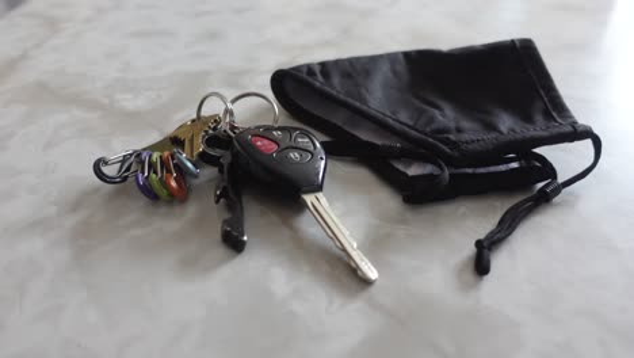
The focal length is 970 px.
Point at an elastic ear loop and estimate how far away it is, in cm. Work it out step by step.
Location: (529, 206)
Edges: (474, 262), (600, 138)
Apparent size = √((600 − 474)² + (262 − 138)²) = 177 px
Actual size ≈ 7.1 cm
Distance from the camera = focal length × actual size ÷ apparent size = 970 × 7.1 ÷ 177 = 38.9 cm
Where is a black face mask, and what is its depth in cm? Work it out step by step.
Location: (445, 121)
Edges: (271, 86), (599, 156)
Apparent size = √((599 − 271)² + (156 − 86)²) = 335 px
Actual size ≈ 15.0 cm
Distance from the camera = focal length × actual size ÷ apparent size = 970 × 15.0 ÷ 335 = 43.4 cm
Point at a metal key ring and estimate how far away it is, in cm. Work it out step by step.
Location: (248, 95)
Edges: (222, 115), (277, 105)
Apparent size = √((277 − 222)² + (115 − 105)²) = 56 px
Actual size ≈ 2.5 cm
Distance from the camera = focal length × actual size ÷ apparent size = 970 × 2.5 ÷ 56 = 43.3 cm
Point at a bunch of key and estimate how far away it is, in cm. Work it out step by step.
Location: (237, 163)
Edges: (96, 160), (373, 266)
Apparent size = √((373 − 96)² + (266 − 160)²) = 297 px
Actual size ≈ 12.2 cm
Distance from the camera = focal length × actual size ÷ apparent size = 970 × 12.2 ÷ 297 = 39.8 cm
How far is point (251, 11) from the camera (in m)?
0.57
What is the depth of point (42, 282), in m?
0.37
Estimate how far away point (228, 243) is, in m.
0.38
